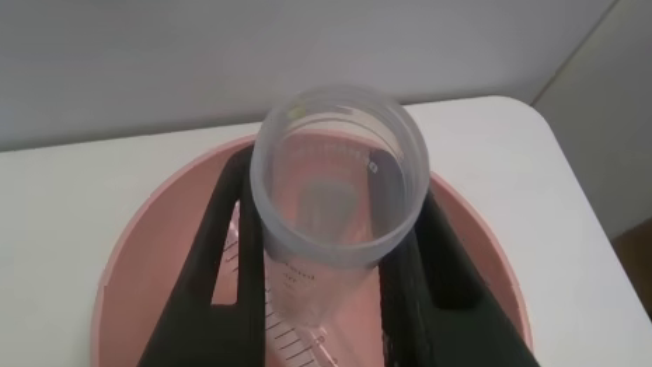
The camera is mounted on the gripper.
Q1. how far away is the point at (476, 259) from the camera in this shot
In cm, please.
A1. Approximately 18.3 cm

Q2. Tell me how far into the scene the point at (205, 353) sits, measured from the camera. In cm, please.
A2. Approximately 7.1 cm

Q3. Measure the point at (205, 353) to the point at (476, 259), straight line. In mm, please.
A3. Approximately 136 mm

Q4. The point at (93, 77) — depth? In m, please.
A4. Approximately 0.222 m

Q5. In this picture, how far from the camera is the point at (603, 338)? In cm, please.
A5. Approximately 24.2 cm

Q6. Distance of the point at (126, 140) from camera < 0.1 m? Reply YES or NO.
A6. NO

